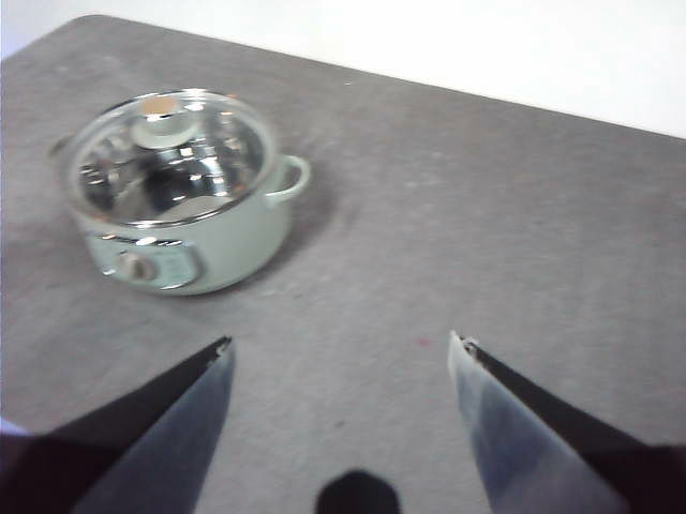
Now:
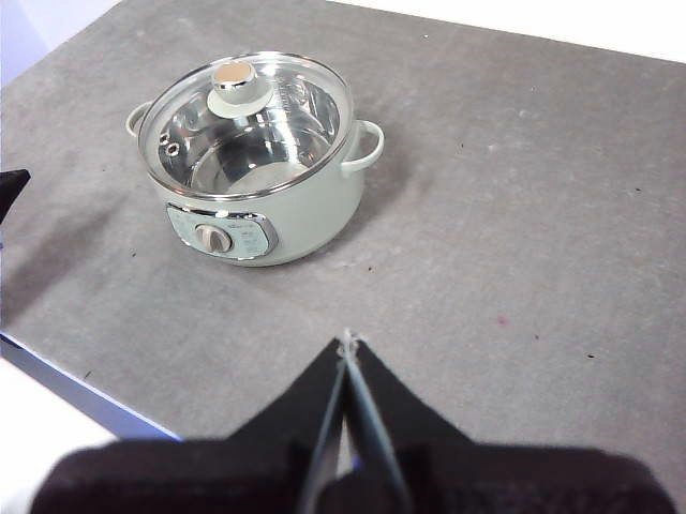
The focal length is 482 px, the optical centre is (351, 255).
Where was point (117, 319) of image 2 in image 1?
[28, 355]
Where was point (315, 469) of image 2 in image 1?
on the gripper
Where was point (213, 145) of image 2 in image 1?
[138, 176]
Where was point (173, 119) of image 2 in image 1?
[96, 150]
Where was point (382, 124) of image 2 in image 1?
[307, 161]
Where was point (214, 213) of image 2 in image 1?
[138, 240]
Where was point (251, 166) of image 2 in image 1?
[176, 199]
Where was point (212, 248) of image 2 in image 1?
[136, 276]
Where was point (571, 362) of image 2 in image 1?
hidden
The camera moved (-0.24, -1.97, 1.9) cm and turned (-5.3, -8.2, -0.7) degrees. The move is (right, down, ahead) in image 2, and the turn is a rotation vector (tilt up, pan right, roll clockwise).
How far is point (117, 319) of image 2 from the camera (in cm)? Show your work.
In image 1: (28, 355)
Lens distortion: small
With the camera's turn undone = (28, 355) rotated by (5.3, 8.2, 0.7) degrees = (123, 300)
Parallax in y = 300 - 319 = -19 px
Pixels from centre = 300 - 255 = 45 px
Depth = (focal length * move down - pixels from centre * move ahead) / parallax = (482 * (-1.97) - 45 * 1.9) / (-19) = (-949.54 - 85.5) / (-19) = -1035.04 / (-19) = 54.5 cm
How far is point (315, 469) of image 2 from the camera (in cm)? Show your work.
In image 1: it moves with the camera, so can't triangulate
Depth by eye: about 8.0 cm
